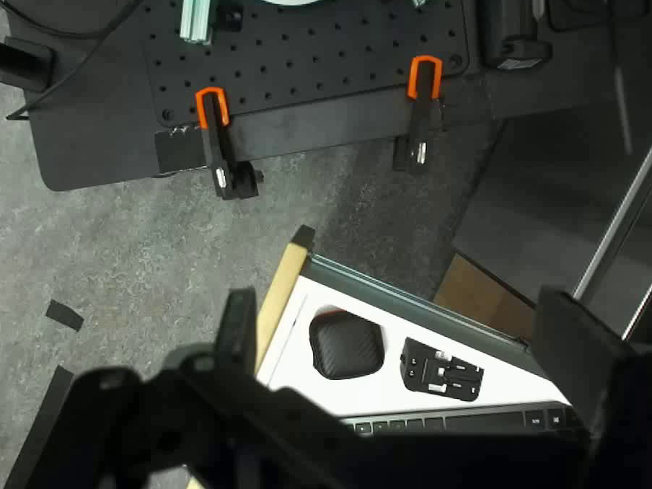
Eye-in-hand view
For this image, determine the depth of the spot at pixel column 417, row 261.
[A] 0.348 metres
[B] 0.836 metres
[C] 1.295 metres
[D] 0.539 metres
C
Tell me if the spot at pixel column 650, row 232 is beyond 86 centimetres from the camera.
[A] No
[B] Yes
A
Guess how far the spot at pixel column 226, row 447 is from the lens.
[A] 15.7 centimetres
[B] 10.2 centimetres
B
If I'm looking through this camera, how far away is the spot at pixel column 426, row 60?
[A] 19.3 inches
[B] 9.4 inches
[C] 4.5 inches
A
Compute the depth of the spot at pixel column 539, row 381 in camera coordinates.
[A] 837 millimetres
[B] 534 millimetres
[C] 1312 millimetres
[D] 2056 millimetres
B
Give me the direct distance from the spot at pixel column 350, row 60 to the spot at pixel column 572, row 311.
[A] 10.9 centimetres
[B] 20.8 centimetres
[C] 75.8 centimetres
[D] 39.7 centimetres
D
